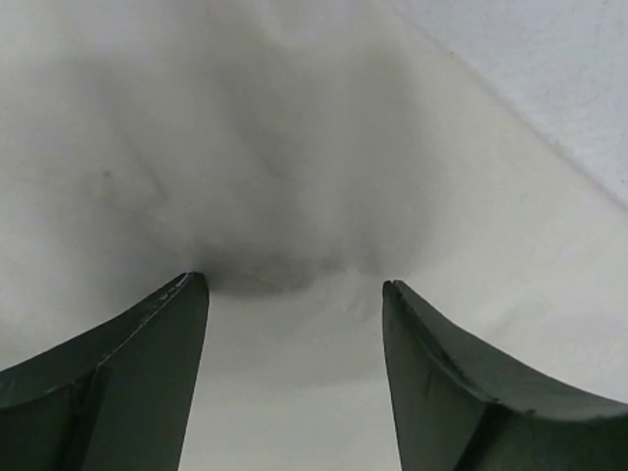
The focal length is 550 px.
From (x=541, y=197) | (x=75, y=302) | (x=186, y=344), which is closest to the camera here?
(x=186, y=344)

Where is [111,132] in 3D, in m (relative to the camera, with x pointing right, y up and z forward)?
(-0.051, 0.026, 0.135)

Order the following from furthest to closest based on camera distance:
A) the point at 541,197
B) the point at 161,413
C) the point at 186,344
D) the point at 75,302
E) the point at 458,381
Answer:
the point at 541,197 → the point at 75,302 → the point at 186,344 → the point at 161,413 → the point at 458,381

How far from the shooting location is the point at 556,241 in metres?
0.187

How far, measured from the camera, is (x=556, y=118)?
16.3 cm

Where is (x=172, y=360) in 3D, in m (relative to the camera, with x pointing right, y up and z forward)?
(-0.031, -0.027, 0.118)

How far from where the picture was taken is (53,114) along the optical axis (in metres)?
0.130

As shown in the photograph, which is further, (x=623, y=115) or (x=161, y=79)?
(x=623, y=115)

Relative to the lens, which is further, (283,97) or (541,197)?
(541,197)

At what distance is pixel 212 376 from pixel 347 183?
0.078 metres

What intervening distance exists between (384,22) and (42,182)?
96 mm

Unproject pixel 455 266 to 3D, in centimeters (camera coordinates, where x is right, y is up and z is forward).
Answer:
(4.7, -1.0, 18.2)

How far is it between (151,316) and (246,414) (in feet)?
0.314

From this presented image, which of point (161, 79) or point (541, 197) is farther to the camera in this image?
point (541, 197)

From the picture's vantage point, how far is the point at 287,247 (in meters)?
0.163

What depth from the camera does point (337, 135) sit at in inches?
5.89

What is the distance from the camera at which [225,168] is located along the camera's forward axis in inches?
5.78

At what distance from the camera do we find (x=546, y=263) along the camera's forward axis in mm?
191

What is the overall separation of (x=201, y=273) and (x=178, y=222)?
1.7 cm

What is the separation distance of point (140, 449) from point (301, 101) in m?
0.091

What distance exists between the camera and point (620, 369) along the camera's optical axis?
0.751 feet

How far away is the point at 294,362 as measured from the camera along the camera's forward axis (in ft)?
0.607

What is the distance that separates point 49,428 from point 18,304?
101 millimetres
